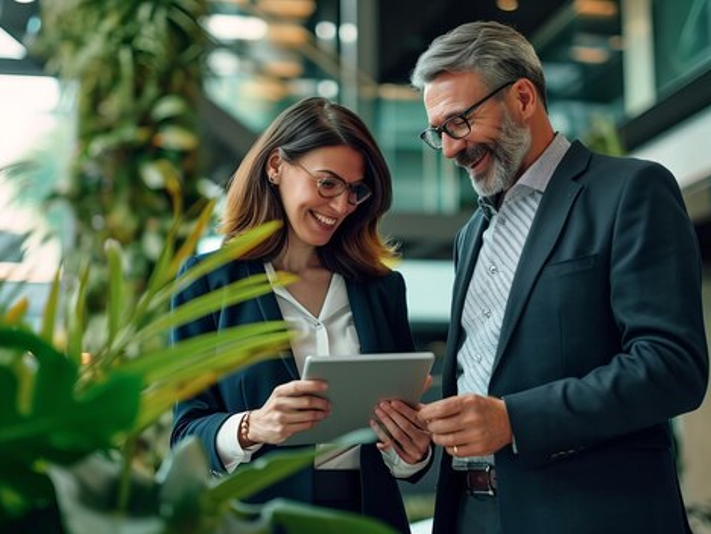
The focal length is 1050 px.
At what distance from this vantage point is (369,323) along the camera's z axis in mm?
2156

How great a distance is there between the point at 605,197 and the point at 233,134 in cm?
571

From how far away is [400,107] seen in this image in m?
9.21

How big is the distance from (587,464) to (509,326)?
28 centimetres

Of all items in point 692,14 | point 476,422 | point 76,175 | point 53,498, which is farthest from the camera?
point 692,14

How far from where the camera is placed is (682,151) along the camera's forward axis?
681cm

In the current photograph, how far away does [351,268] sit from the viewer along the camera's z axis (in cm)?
225

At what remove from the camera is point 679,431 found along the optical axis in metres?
7.82

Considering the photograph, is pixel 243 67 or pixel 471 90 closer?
pixel 471 90

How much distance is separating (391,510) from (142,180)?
2.64m

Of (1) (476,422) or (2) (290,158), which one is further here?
(2) (290,158)

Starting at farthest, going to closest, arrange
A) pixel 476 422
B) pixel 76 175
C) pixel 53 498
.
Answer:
1. pixel 76 175
2. pixel 476 422
3. pixel 53 498

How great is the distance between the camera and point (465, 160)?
2.13 meters

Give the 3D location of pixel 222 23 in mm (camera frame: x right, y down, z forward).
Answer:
(-949, -1735, 7496)

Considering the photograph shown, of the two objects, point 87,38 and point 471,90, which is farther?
point 87,38

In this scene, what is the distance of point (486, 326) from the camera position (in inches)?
79.8

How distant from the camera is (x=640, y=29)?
8080 mm

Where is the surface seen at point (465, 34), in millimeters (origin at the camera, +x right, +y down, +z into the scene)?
(225, -475, 2147)

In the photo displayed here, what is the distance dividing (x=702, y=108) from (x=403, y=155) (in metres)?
3.17

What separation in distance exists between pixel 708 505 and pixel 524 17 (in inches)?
281

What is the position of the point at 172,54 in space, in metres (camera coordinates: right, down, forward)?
(-0.77, -0.90, 4.42)

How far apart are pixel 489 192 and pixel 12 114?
9.06 ft

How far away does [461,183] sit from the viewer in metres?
9.59
